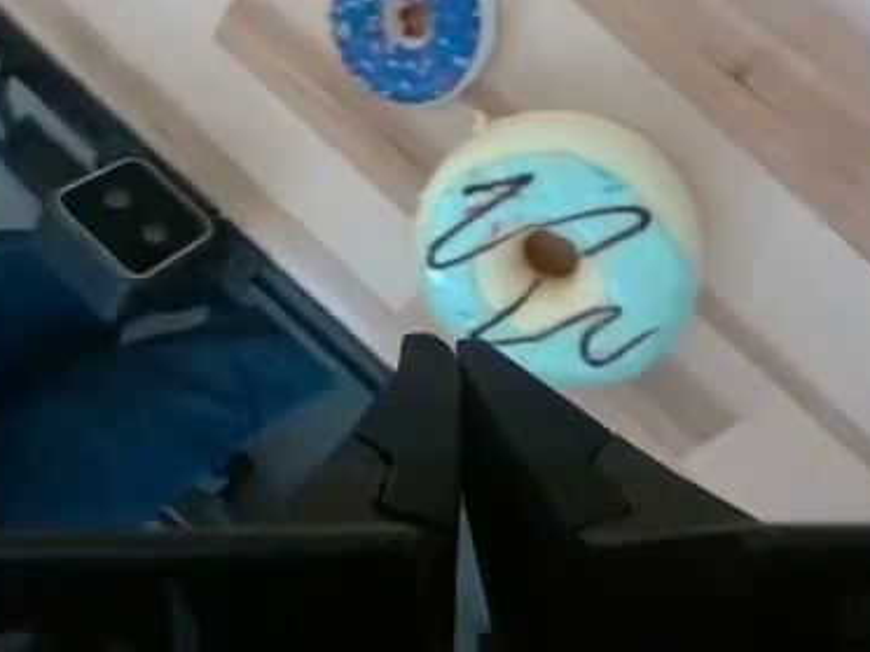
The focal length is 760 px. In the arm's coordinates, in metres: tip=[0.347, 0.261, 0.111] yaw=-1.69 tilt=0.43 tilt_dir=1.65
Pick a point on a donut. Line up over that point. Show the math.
Donut: at (557, 230)
Spot straight below the gripper: (590, 155)
Offset right in the image ≈ -0.005 m
Offset up in the image ≈ -0.022 m
Image right, in the arm's axes = (cos(yaw), sin(yaw)) = (cos(-1.69), sin(-1.69)) = (-0.119, -0.993)
Image up, in the arm's axes = (-sin(yaw), cos(yaw)) = (0.993, -0.119)
Move = offset right × image right + offset up × image up = -0.005 × (-0.119, -0.993) + (-0.022) × (0.993, -0.119) = (-0.021, 0.008) m
Target = tip + move = (0.347, 0.261) + (-0.021, 0.008) = (0.326, 0.269) m
Distance to move = √((-0.021)² + 0.008²) = 0.022 m
Lined up before moving (within 0.02 m)? 0.022 ≥ 0.02, so no
